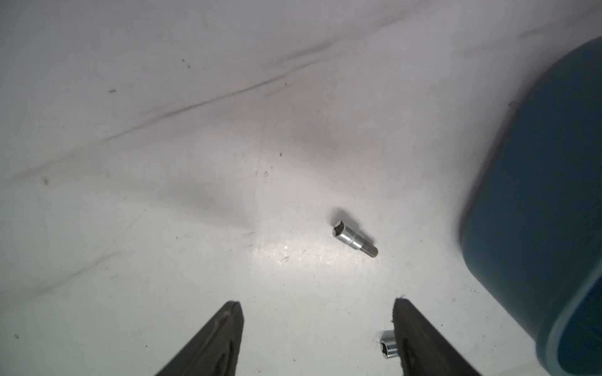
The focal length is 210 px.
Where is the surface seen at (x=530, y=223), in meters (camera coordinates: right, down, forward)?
(0.110, 0.017, 0.103)

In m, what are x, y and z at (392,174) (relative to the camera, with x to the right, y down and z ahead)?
(0.050, -0.007, 0.122)

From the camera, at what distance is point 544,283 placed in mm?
93

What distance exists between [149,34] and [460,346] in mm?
310

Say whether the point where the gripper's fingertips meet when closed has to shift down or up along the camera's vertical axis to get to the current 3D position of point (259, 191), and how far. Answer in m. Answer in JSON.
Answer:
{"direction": "up", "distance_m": 0.048}

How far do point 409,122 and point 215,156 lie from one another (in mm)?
102

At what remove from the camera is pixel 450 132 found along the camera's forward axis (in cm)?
11.8

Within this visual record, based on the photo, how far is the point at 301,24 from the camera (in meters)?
0.090

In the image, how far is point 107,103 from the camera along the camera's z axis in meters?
0.089

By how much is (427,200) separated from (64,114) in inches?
7.34

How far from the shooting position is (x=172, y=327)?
0.451 feet

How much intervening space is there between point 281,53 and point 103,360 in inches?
8.20

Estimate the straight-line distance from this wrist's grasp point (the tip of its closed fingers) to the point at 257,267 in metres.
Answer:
0.047

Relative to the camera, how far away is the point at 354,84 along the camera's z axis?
102 millimetres

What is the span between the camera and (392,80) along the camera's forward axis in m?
0.104

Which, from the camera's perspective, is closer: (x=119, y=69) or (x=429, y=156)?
(x=119, y=69)

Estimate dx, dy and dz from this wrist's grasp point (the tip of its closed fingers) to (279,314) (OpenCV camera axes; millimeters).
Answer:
(-19, 33, 53)

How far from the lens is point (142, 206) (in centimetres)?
10.7

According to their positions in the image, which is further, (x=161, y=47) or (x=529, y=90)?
(x=529, y=90)

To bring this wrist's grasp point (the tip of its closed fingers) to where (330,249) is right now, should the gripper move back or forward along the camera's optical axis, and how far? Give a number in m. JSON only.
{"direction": "forward", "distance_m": 0.040}

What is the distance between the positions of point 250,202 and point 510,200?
0.142 m

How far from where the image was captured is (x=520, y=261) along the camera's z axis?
0.344ft

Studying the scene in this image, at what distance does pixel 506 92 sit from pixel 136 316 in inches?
9.76

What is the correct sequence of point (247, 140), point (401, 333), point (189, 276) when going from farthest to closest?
1. point (189, 276)
2. point (247, 140)
3. point (401, 333)

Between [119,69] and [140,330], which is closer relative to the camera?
[119,69]

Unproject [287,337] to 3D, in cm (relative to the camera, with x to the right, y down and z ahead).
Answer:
(-1.4, 10.6, 15.8)

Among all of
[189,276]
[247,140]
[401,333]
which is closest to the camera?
[401,333]
